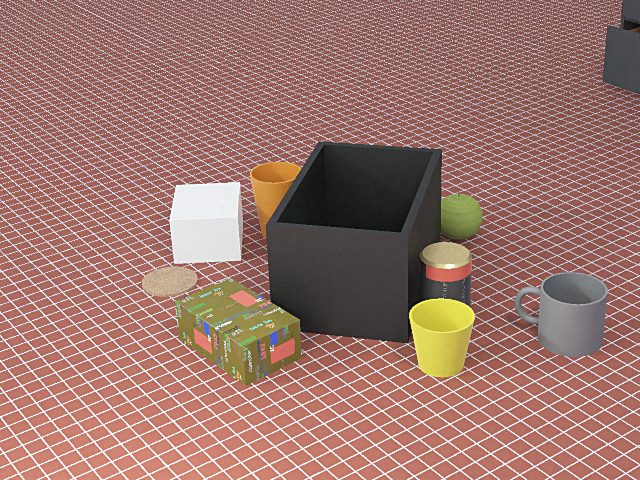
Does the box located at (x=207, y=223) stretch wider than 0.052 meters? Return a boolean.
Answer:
True
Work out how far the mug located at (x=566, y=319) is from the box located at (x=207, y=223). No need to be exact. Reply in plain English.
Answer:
It comes to 0.6 meters.
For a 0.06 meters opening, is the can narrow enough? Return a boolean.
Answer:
False
